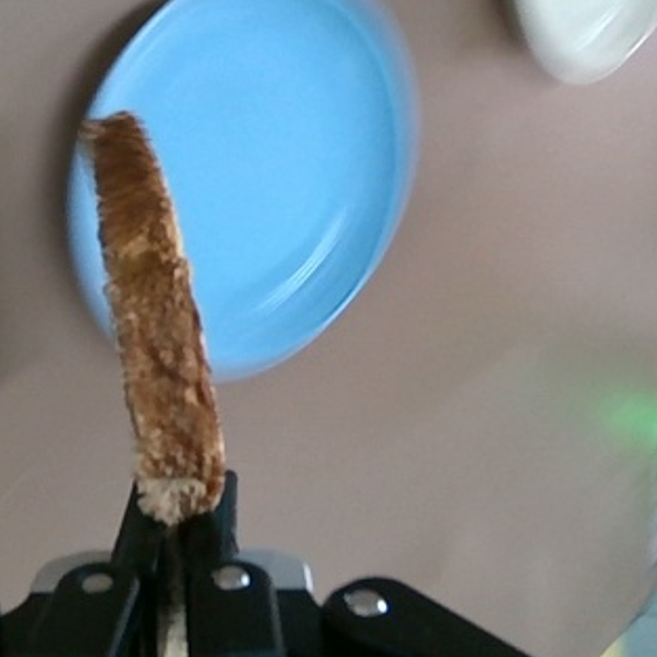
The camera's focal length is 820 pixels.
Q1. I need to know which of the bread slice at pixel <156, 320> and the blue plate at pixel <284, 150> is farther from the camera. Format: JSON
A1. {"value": "blue plate"}

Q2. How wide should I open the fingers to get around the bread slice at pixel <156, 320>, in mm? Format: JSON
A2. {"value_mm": 15}

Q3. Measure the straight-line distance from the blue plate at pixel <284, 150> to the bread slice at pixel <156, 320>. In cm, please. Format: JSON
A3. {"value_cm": 29}

